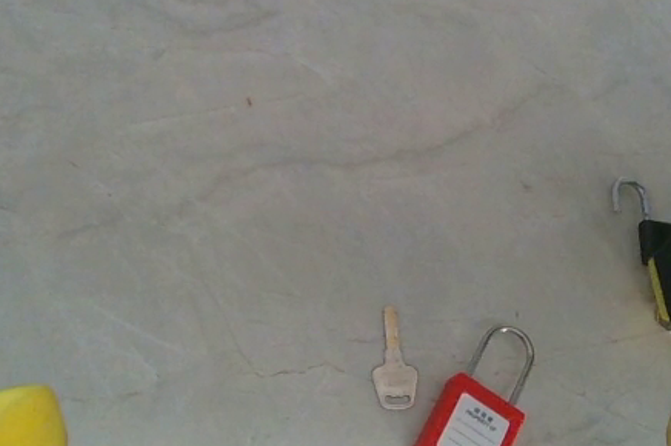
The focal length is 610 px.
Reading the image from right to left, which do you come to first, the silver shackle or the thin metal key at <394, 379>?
the silver shackle
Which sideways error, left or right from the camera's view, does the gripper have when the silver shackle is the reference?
left
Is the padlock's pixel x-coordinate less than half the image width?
no
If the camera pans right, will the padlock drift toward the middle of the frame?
yes
